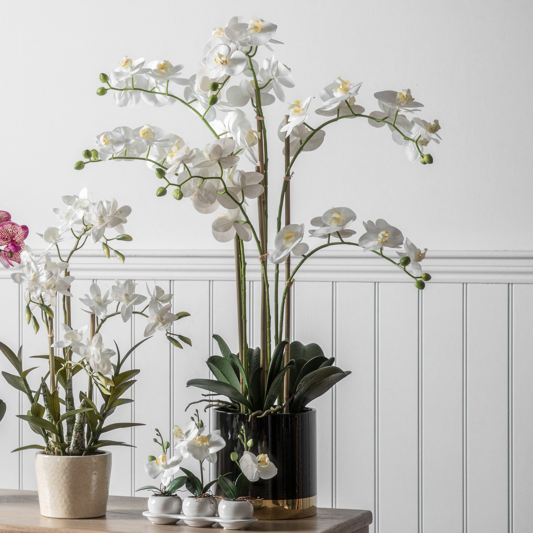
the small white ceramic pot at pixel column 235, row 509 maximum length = 7 cm
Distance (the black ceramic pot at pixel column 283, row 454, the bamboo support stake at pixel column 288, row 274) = 36 cm
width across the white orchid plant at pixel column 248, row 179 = 70 cm
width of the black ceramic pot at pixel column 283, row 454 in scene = 22 cm
